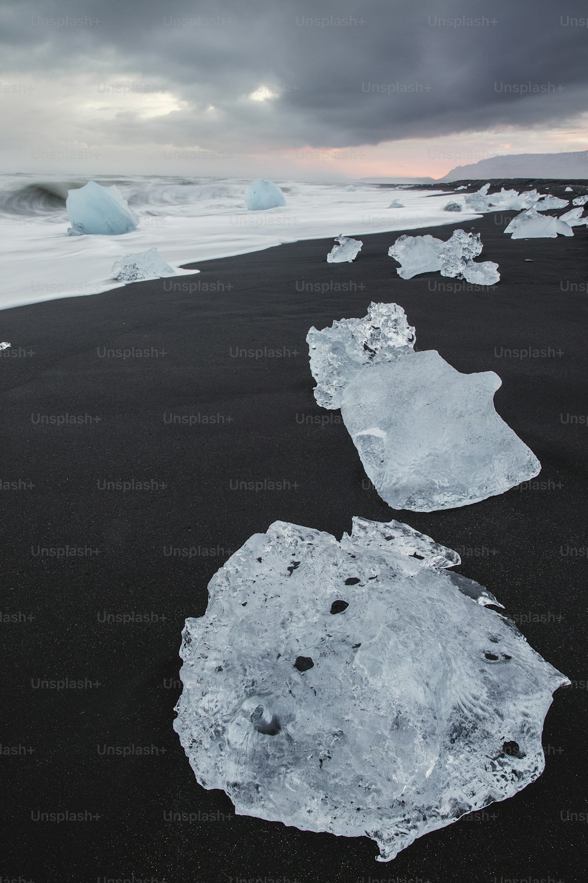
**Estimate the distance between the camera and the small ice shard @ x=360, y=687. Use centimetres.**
Looks like 95.5 centimeters.

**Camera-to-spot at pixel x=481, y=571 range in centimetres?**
About 132.1 centimeters from the camera.

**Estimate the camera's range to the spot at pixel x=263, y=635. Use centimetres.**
Looks like 108.6 centimeters.

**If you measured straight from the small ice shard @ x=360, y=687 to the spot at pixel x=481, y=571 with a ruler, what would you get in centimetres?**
About 50.9 centimeters apart.

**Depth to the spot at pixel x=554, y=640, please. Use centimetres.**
114.4 centimeters from the camera.

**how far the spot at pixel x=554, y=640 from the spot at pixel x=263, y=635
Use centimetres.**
Around 60.6 centimeters, point to point.

